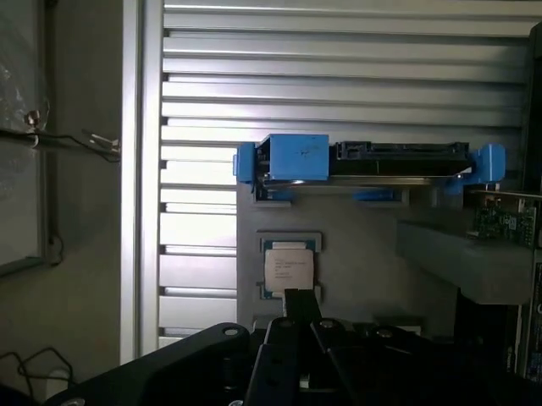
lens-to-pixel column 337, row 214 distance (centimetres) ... 30.0
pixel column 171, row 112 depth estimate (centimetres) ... 30.6
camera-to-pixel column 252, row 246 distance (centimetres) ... 30.2
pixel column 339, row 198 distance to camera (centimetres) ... 29.9
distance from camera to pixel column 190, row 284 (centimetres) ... 31.2
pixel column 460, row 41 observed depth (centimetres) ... 29.5
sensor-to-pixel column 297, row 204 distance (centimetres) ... 30.0
